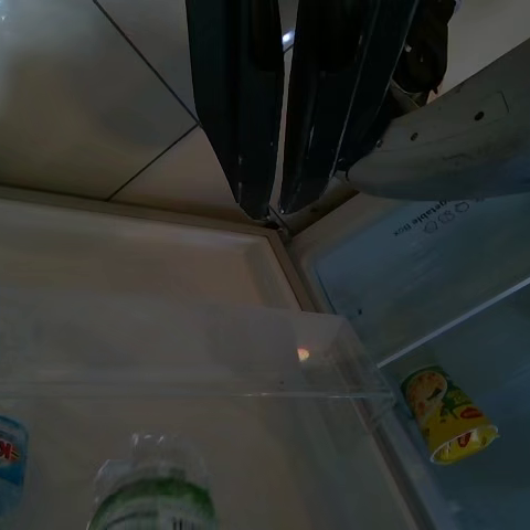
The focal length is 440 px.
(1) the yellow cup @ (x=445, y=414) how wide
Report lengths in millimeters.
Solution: 68 mm
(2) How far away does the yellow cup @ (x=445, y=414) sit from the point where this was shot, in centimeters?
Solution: 50.9 cm
